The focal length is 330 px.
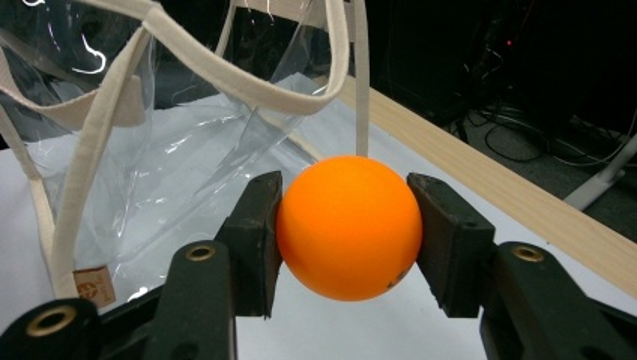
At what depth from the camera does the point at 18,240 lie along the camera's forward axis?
26.9cm

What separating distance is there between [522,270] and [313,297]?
0.20 metres

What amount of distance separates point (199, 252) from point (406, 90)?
1.65 m

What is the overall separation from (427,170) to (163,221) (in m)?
0.27

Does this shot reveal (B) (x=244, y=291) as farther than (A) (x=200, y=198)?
No

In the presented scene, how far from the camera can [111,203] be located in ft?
0.99

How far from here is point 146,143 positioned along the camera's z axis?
36.7 cm

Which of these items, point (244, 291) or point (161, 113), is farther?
point (161, 113)

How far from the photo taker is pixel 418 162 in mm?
368

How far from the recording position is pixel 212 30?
1.133ft

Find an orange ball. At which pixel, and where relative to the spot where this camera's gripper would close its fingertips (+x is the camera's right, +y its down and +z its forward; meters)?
[347, 227], offset (-0.002, 0.003, -0.034)

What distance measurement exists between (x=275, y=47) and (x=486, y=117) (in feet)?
5.16

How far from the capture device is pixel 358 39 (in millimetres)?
232

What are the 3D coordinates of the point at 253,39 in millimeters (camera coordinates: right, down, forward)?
(-73, -161, 370)

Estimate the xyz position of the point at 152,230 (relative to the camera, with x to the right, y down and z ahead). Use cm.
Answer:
(-14.3, 4.3, 28.3)

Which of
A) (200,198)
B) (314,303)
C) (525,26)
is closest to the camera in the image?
(314,303)

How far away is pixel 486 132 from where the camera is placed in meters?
1.56

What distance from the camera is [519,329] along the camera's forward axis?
5.7cm
